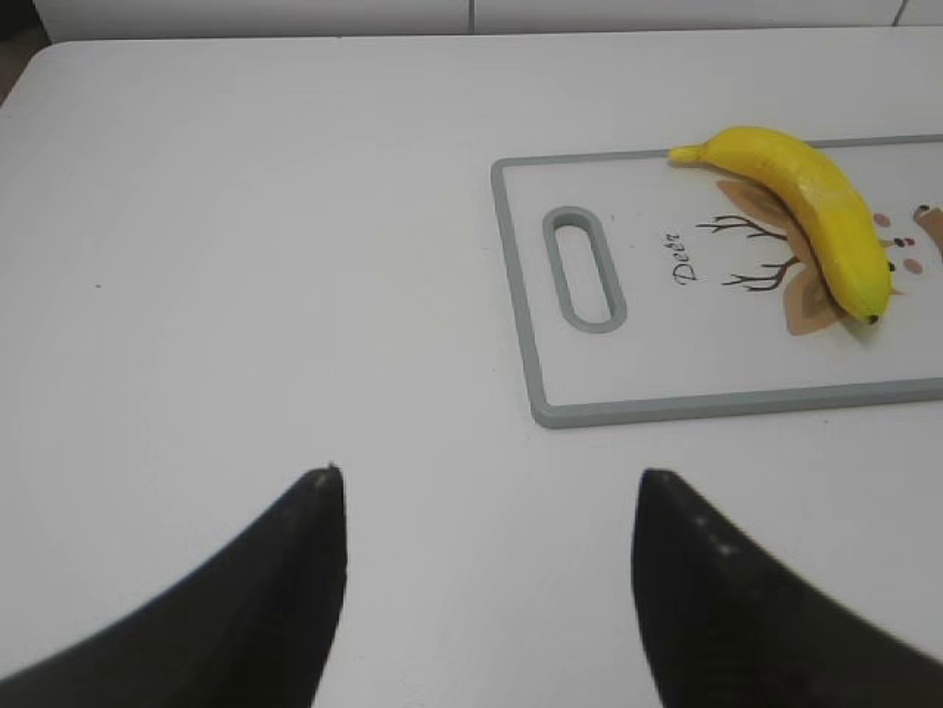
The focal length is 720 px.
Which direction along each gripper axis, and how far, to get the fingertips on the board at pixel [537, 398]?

3.0 centimetres to the right, then 10.1 centimetres down, then 25.9 centimetres forward

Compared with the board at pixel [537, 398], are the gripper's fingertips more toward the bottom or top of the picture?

Bottom

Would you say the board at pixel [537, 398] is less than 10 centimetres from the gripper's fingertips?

Nope

